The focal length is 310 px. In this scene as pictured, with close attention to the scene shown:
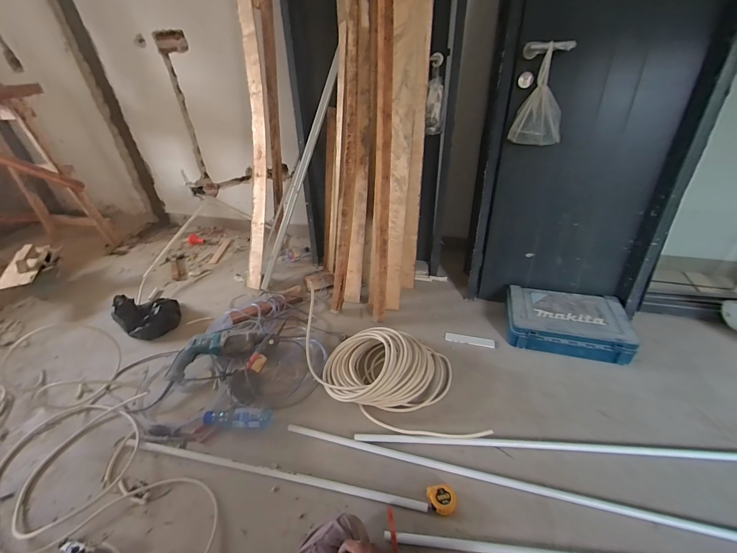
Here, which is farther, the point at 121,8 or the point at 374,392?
the point at 121,8

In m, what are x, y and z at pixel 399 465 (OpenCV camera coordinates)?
(0.092, 0.564, 0.930)

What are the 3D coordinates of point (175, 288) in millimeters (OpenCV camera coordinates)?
(-1064, 65, 1716)

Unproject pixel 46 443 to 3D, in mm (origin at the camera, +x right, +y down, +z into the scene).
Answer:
(-1061, 550, 1027)

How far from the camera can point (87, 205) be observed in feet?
6.716

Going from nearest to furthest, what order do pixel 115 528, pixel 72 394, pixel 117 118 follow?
pixel 115 528
pixel 72 394
pixel 117 118

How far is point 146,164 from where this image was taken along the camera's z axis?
7.240ft

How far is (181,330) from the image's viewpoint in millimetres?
1462

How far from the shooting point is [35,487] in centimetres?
91.8

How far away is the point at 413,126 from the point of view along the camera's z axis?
1.330 metres

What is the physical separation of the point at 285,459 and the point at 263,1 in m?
1.810

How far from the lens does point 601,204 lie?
118.1 centimetres

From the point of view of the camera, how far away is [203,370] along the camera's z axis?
1.223 m

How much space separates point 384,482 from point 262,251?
1.233 m

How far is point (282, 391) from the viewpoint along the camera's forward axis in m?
1.140

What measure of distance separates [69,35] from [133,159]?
710 mm

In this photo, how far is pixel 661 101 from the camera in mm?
1082

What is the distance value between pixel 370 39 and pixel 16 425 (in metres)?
1.950

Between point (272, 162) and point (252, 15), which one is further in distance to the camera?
point (272, 162)

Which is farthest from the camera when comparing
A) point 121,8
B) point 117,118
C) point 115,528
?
point 117,118

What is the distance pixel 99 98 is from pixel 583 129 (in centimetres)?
274.5

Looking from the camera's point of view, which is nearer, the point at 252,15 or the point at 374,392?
the point at 374,392

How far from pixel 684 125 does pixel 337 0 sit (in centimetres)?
134.1
